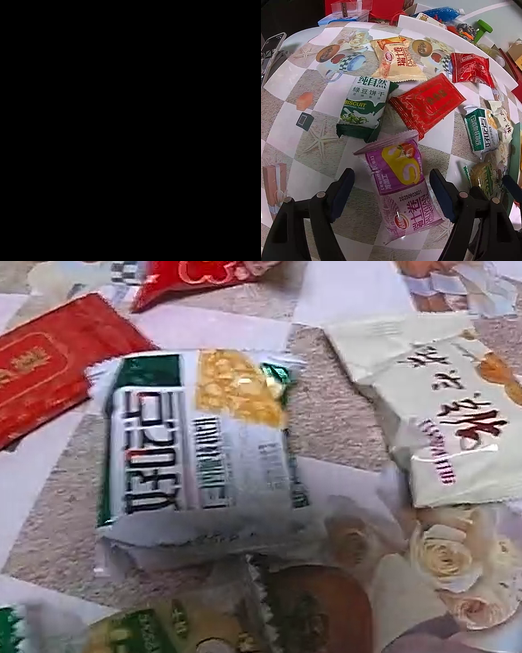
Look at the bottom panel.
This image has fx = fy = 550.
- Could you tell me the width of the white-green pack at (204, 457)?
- The white-green pack at (204, 457): about 5.0 centimetres.
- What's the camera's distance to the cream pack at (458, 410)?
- The cream pack at (458, 410) sits about 15.6 centimetres away.
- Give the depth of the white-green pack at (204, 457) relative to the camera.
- About 14.3 centimetres from the camera.
